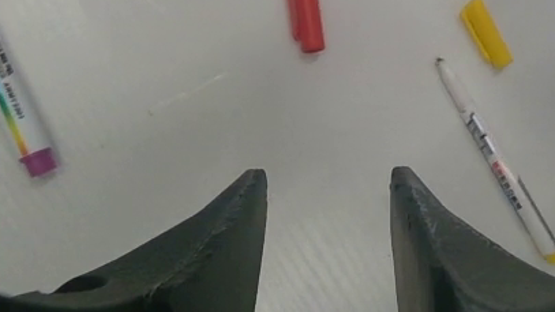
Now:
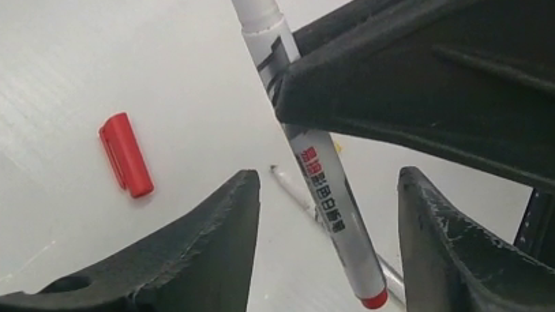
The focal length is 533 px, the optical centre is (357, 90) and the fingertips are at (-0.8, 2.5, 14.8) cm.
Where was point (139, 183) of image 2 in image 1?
[312, 39]
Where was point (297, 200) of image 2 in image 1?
[455, 102]
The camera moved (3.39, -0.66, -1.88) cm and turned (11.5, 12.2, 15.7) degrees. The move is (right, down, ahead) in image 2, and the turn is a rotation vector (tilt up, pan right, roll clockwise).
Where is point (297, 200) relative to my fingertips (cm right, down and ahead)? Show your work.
In image 1: (455, 102)
Lens distortion: small
Without the rotation = (455, 102) rotated by (-11.5, -12.2, -15.7) degrees = (357, 197)
Disparity in x = 357 - 297 = 60 px
Pixels from centre = 357 - 357 = 0 px
Depth = (focal length * move right - pixels from centre * move ahead) / disparity = (533 * 3.39 - 0 * (-1.88)) / 60 = (1806.87 - 0) / 60 = 1806.87 / 60 = 30.1 cm
Right of the camera = (x - centre x) * depth / focal length = (297 - 357) * 30.1 / 533 = -3.4 cm
Down from the camera = (y - centre y) * depth / focal length = (200 - 90) * 30.1 / 533 = 6.2 cm
Offset = (right, down, depth) - fingertips = (-3.4, 6.2, 30.1) - (-0.8, 2.5, 14.8) = (-2.6, 3.7, 15.3) cm
Is that point where the fingertips would close? no
